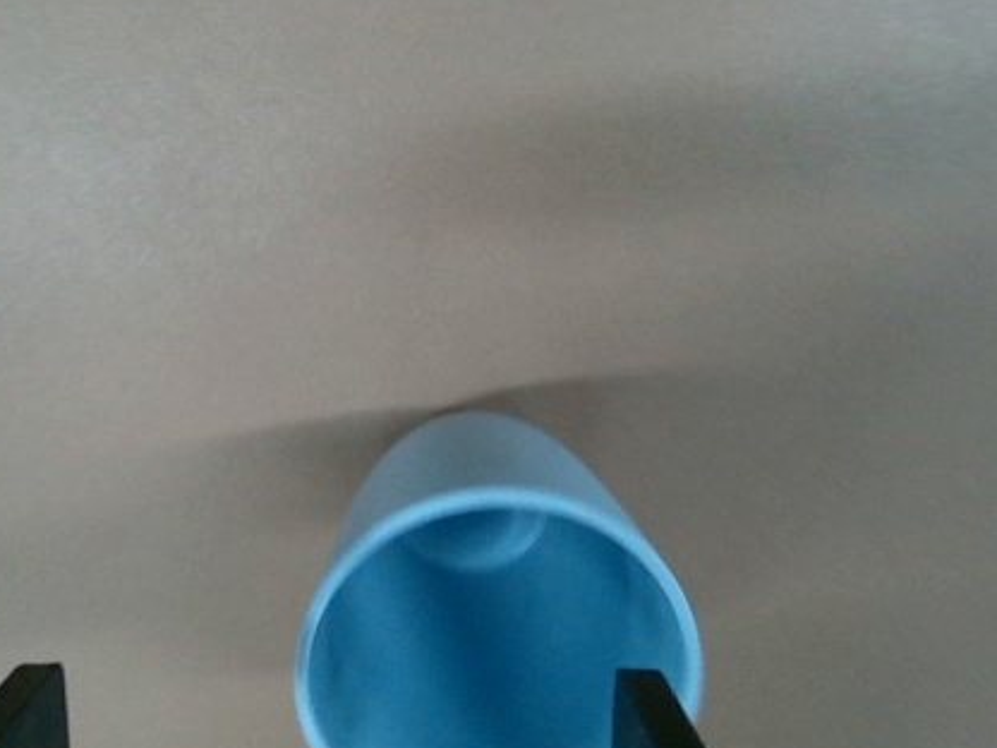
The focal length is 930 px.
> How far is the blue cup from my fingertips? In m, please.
Around 0.111 m, I'd say.
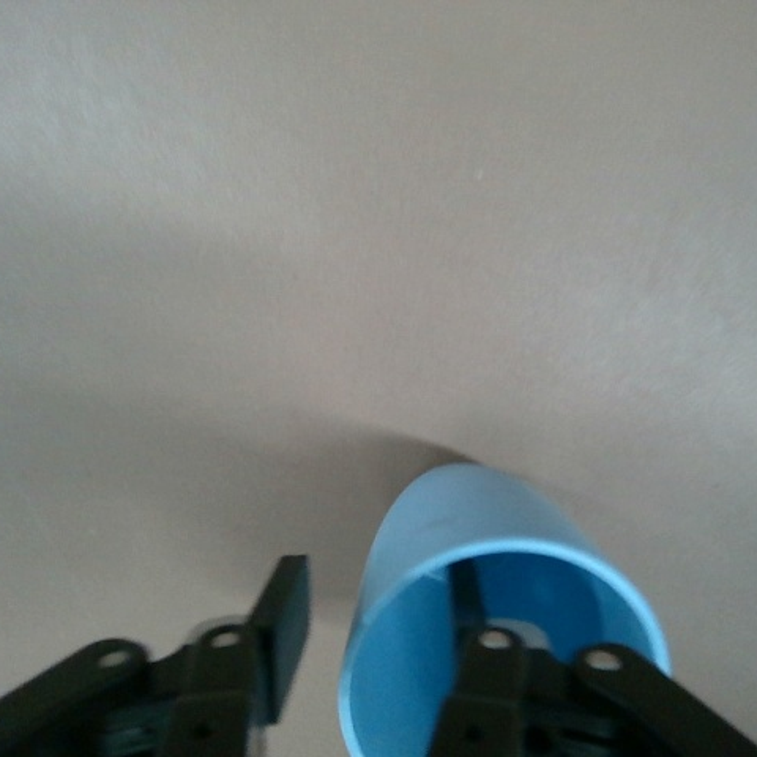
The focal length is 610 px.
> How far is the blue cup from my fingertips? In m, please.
Around 0.056 m, I'd say.
